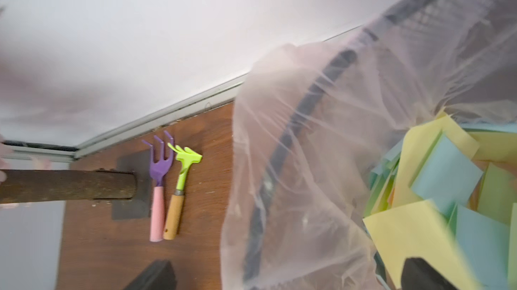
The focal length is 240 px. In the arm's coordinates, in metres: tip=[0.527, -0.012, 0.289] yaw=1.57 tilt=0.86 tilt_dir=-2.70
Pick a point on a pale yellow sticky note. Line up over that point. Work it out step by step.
Pale yellow sticky note: pixel (422, 136)
Spot straight below the gripper: (363, 224)
Offset right in the image ~ 0.068 m
Offset up in the image ~ 0.069 m
Image right, in the arm's axes = (cos(yaw), sin(yaw)) = (cos(1.57), sin(1.57)) = (0.001, 1.000)
Image up, in the arm's axes = (-sin(yaw), cos(yaw)) = (-1.000, 0.001)
Move = offset right * image right + offset up * image up = 0.068 * (0.001, 1.000) + 0.069 * (-1.000, 0.001) = (-0.069, 0.068) m
Goal = tip + move = (0.527, -0.012) + (-0.069, 0.068) = (0.458, 0.056) m
Distance to move = sqrt((-0.069)**2 + 0.068**2) = 0.097 m
Already lined up (within 0.02 m)? 0.097 >= 0.02, so no
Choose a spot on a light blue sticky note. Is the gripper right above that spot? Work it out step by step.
Light blue sticky note: pixel (481, 232)
Spot straight below the gripper: (363, 224)
Offset right in the image ~ 0.105 m
Offset up in the image ~ 0.003 m
Image right, in the arm's axes = (cos(yaw), sin(yaw)) = (cos(1.57), sin(1.57)) = (0.001, 1.000)
Image up, in the arm's axes = (-sin(yaw), cos(yaw)) = (-1.000, 0.001)
Move = offset right * image right + offset up * image up = 0.105 * (0.001, 1.000) + 0.003 * (-1.000, 0.001) = (-0.003, 0.105) m
Goal = tip + move = (0.527, -0.012) + (-0.003, 0.105) = (0.524, 0.093) m
Distance to move = sqrt((-0.003)**2 + 0.105**2) = 0.105 m
Lined up (within 0.02 m)? 0.105 >= 0.02, so no
